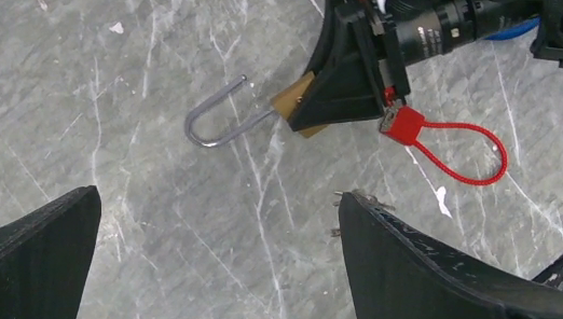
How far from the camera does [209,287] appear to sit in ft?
1.394

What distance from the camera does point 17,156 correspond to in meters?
0.390

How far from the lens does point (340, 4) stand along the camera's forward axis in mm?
336

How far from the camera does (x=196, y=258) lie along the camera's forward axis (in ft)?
1.389

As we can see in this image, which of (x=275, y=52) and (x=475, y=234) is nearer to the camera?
(x=275, y=52)

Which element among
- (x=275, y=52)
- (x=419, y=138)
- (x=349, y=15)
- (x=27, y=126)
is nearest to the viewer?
(x=349, y=15)

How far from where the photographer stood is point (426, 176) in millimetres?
485

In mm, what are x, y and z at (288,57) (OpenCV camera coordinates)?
(6, -100, 457)

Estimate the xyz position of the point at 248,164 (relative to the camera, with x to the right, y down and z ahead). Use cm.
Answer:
(-3.2, 0.4, 44.1)

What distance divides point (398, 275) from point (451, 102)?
17.07 inches

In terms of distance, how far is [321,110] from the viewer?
1.301 ft

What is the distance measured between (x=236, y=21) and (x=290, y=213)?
19.3 cm

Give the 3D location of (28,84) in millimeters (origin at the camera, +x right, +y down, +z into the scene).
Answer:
(-227, -67, 396)

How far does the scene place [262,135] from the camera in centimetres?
44.6

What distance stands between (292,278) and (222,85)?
194 millimetres

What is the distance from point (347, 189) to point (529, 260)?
21.0cm

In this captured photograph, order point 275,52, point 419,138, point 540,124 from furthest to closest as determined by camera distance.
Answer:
1. point 540,124
2. point 419,138
3. point 275,52

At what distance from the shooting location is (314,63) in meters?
0.401

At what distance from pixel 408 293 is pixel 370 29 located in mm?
271

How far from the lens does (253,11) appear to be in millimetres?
451

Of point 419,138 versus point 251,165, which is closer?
point 251,165

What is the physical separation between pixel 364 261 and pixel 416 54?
268 millimetres
